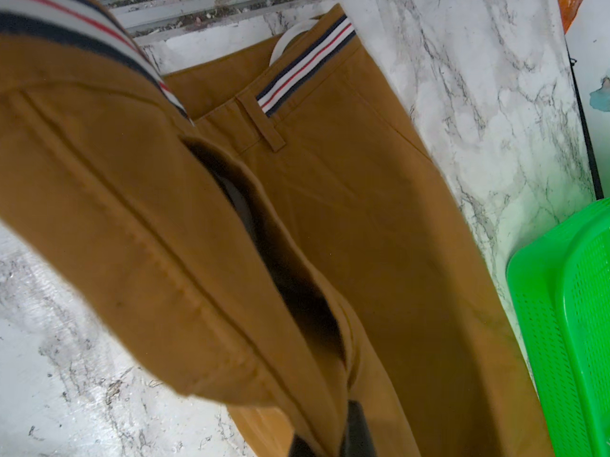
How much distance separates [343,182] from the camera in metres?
0.30

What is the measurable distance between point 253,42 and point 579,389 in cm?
43.8

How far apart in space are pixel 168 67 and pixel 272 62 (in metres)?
0.09

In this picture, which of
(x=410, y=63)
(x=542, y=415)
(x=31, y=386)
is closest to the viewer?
(x=31, y=386)

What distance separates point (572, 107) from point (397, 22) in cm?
27.1

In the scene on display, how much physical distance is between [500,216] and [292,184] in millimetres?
263

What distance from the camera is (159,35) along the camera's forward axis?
0.27m

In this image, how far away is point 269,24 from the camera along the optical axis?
0.29 meters

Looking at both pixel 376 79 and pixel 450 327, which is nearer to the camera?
pixel 376 79

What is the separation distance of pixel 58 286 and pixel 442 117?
0.38 meters

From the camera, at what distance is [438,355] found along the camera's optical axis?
13.49 inches

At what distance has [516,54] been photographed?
36.7 cm

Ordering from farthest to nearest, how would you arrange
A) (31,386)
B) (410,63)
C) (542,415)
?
(542,415)
(410,63)
(31,386)

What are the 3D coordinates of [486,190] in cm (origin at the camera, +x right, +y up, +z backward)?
(21.5, 4.2, -36.5)

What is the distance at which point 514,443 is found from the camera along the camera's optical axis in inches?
15.20

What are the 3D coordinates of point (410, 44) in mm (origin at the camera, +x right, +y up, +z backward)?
(110, 178, -326)

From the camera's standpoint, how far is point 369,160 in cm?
31.2

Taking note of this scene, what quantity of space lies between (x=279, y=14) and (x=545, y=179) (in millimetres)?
366

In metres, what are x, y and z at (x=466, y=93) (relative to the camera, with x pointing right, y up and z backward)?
(0.182, 0.141, -0.349)

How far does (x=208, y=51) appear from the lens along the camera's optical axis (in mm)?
279

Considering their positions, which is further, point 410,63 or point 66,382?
point 410,63

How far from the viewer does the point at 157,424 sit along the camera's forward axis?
0.28 m

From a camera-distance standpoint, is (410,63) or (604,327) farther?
(604,327)
